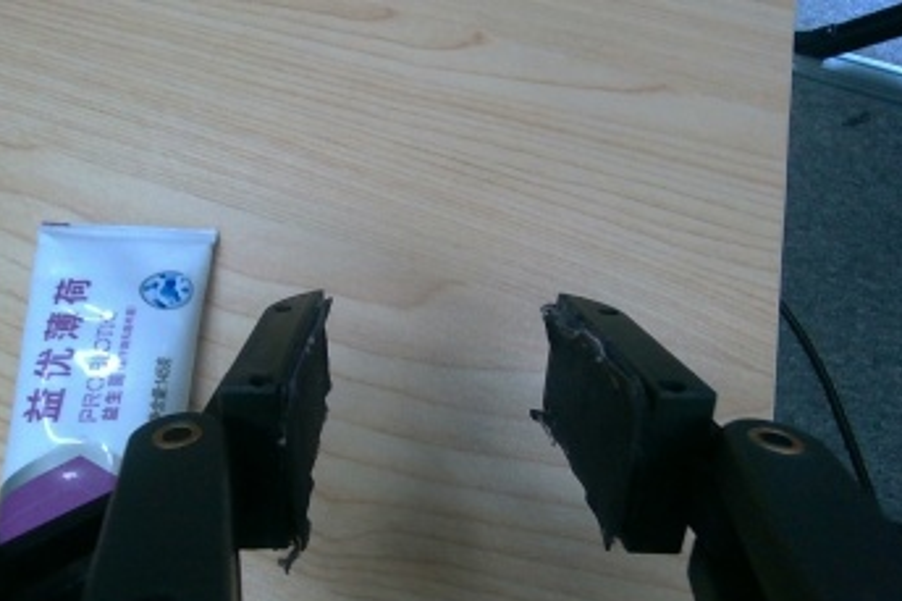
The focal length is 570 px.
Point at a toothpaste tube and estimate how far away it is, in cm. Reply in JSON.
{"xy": [121, 274], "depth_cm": 14.6}
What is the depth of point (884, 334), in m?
0.890
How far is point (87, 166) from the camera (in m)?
0.172
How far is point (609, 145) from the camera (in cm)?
18.3
